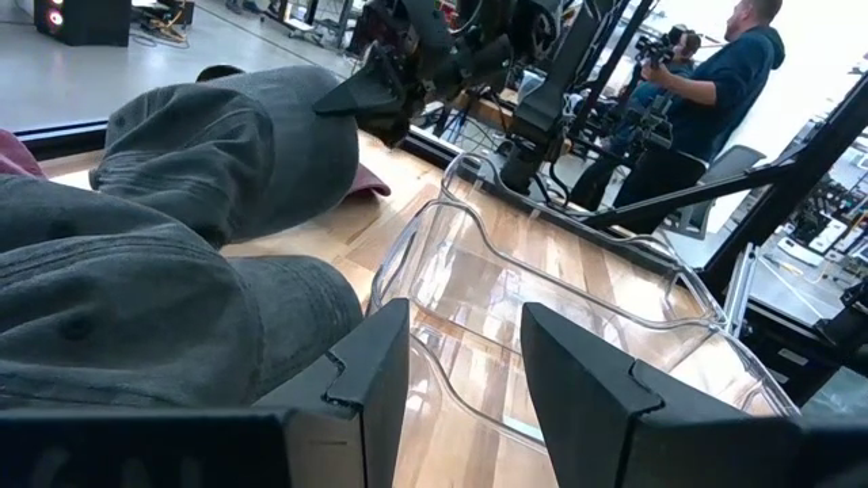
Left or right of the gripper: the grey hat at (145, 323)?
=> Left, no doubt.
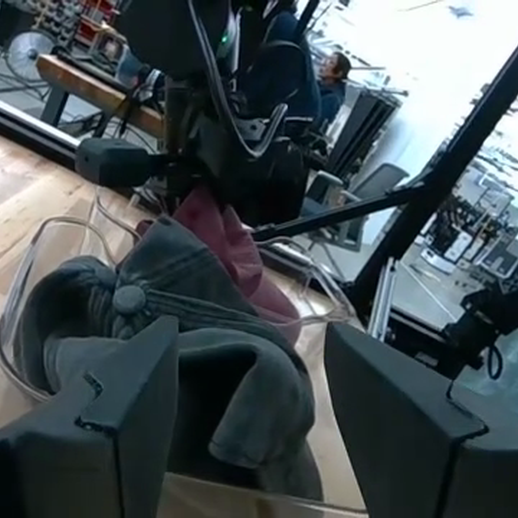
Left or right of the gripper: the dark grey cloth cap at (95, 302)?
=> Left, no doubt.
